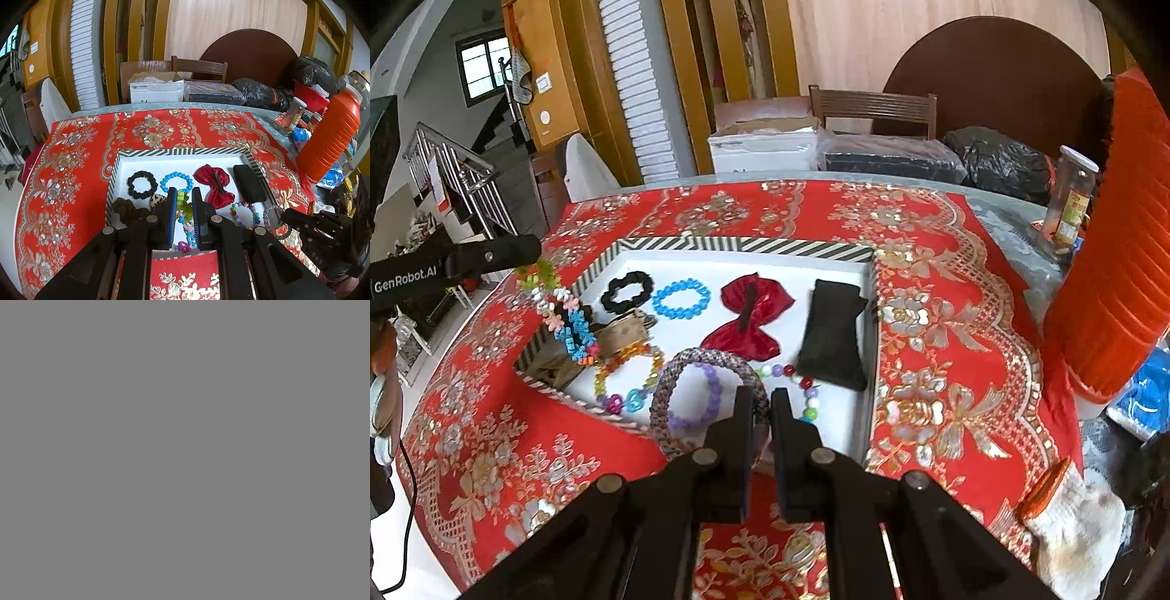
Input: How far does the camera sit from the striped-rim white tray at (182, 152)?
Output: Approx. 33.4 cm.
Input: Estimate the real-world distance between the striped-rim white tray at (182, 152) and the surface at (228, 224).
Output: Approx. 26.8 cm.
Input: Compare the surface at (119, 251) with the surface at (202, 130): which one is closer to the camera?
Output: The surface at (119, 251).
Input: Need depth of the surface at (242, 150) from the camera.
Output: Approx. 36.3 cm.
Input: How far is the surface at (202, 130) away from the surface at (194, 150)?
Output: Approx. 14.5 cm.
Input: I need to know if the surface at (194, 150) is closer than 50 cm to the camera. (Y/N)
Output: Y.
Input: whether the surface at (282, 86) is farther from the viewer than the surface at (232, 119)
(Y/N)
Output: Y.
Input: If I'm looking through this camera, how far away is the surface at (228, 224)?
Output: Approx. 7.1 cm.
